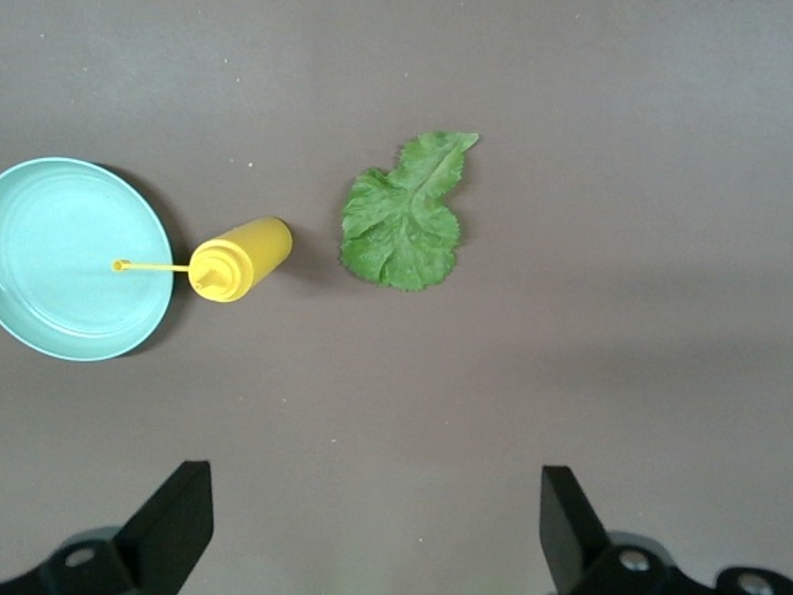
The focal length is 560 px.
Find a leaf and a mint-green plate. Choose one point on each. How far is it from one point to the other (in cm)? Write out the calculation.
Leaf: at (400, 243), depth ≈ 53.7 cm
Mint-green plate: at (52, 224), depth ≈ 54.4 cm
Difference in the image plane ≈ 34.1 cm
Depth difference = 54.4 − 53.7 = 0.7 cm
Straight-line distance = √(difference in the image plane² + depth difference²) = √(34.1² + 0.7²) = 34.1 cm
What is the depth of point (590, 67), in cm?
50.7
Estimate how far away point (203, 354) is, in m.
0.58
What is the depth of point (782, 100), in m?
0.51
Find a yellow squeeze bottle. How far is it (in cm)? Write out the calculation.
Location: (229, 263)
Edges: (227, 232), (253, 284)
Size in pixels = √((253 − 227)² + (284 − 232)²) = 58 px
True size ≈ 4.5 cm
Distance = focal length × true size / size in pixels = 560 × 4.5 / 58 = 43.4 cm
